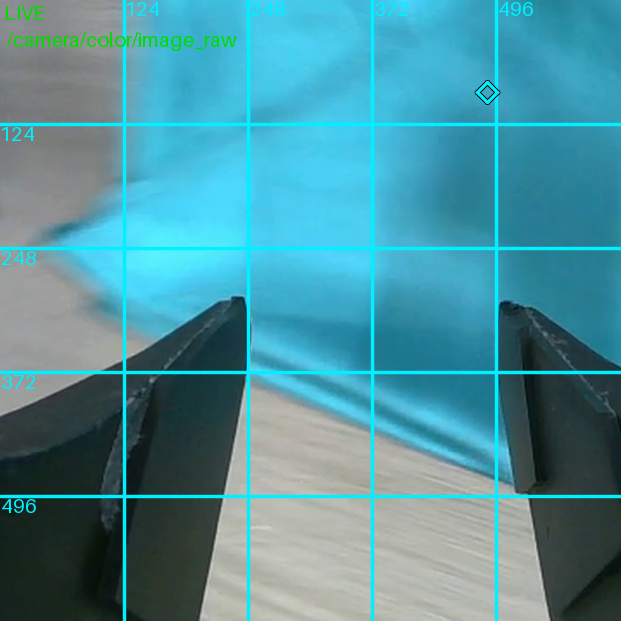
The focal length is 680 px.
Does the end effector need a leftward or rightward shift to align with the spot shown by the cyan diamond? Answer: Right.
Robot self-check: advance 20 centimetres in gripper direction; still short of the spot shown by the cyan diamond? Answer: Nope.
